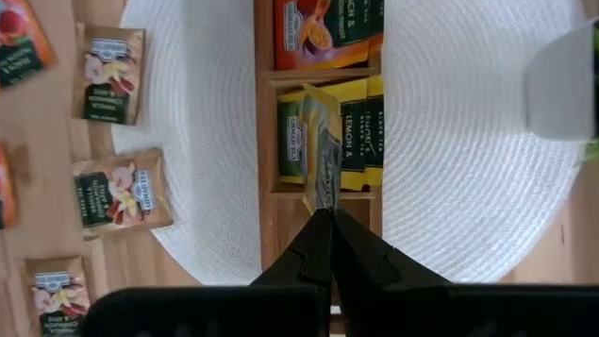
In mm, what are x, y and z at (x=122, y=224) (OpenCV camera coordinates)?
(-148, 46, 254)

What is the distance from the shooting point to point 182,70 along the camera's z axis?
246 millimetres

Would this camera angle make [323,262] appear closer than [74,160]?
Yes

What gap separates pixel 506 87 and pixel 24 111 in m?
0.393

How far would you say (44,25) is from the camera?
10.05 inches

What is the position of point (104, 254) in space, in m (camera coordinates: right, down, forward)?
(-0.169, 0.074, 0.263)

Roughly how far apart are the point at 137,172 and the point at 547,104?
305 millimetres

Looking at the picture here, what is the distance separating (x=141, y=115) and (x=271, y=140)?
4.93 inches

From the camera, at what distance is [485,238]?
0.232 m

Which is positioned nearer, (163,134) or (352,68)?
(352,68)

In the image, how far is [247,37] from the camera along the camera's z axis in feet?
0.789

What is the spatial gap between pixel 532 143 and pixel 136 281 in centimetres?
34.0

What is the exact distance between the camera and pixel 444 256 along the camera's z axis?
236mm

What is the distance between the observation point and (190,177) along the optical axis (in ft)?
0.824

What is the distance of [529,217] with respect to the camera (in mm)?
229

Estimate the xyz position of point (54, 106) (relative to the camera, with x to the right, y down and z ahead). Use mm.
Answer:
(-208, -53, 260)

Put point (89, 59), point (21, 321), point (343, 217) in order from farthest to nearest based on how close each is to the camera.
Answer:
point (21, 321), point (89, 59), point (343, 217)

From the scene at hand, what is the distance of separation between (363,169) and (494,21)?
16.0 centimetres

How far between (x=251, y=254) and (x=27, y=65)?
244 millimetres

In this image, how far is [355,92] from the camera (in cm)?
18.2

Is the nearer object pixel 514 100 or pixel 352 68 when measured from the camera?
pixel 352 68

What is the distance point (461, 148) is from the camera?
23.1 centimetres

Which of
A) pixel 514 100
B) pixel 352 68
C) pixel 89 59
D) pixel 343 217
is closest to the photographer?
pixel 343 217
